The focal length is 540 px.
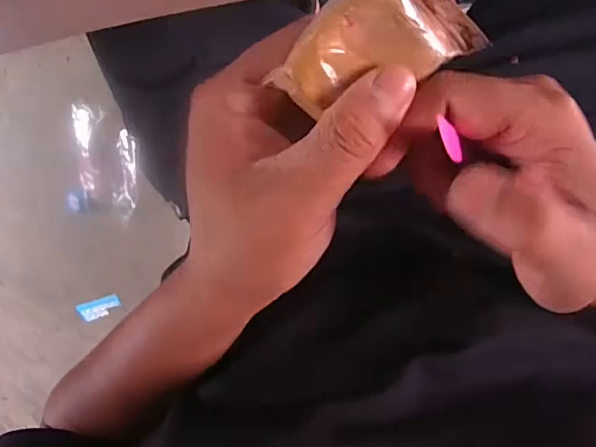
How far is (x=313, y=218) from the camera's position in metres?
0.20

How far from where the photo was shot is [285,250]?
0.662ft

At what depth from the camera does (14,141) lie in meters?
1.20

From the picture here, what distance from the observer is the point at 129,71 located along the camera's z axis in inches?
17.75

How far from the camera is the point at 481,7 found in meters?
0.40

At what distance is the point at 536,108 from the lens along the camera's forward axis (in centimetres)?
17.4

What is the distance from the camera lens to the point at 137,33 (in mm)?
423

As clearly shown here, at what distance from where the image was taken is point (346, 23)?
0.18 meters

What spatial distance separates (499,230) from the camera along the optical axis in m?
0.16
